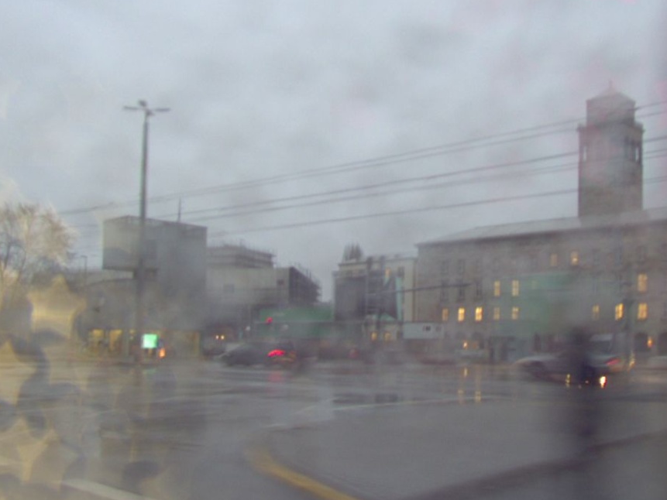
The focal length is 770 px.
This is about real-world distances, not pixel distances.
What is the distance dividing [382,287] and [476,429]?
44.8 m

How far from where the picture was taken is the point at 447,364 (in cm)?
6418

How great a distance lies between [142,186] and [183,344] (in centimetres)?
1004

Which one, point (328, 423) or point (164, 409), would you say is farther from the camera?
point (164, 409)

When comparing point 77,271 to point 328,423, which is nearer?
point 328,423

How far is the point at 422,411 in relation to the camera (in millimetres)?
13393

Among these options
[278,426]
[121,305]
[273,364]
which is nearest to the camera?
[278,426]

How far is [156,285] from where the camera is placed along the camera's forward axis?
7766 centimetres

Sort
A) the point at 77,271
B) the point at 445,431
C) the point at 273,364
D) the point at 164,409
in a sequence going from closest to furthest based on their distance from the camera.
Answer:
the point at 445,431
the point at 164,409
the point at 273,364
the point at 77,271

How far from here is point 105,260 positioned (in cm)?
7816

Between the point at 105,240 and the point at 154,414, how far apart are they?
4306cm

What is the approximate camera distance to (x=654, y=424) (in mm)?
10537

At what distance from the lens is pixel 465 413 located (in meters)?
12.7

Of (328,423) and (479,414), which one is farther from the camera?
(479,414)

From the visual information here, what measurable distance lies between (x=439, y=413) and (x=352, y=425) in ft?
7.65

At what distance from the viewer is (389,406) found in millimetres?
15727

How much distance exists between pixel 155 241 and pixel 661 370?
1962 inches

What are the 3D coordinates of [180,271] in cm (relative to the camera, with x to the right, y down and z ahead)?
(-1576, 218, 7968)

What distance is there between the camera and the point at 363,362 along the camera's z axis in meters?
69.0

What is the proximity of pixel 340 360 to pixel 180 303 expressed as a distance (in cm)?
1910

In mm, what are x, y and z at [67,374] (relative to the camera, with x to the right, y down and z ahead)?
(-12354, 5627, 35651)

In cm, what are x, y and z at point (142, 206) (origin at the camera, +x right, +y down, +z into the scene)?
(-1089, -237, 4438)

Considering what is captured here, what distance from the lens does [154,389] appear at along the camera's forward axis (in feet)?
128
